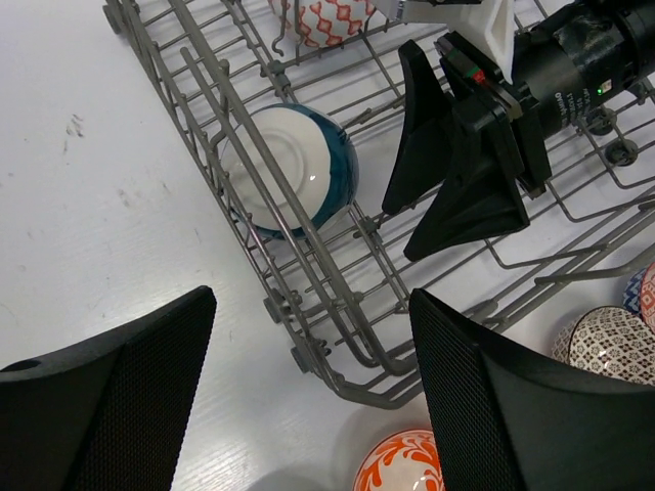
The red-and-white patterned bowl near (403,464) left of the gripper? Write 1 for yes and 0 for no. 0
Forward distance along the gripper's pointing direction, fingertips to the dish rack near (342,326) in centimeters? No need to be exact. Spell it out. two centimetres
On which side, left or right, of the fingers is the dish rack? right
